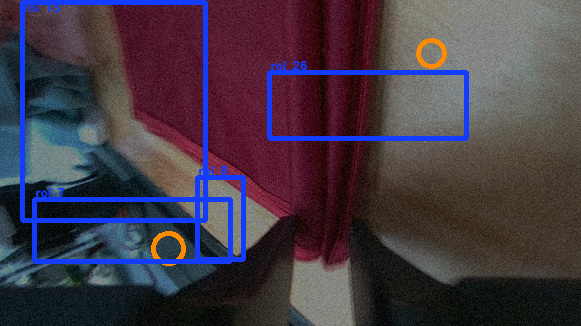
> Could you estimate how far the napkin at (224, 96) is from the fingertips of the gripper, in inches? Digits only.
3.8
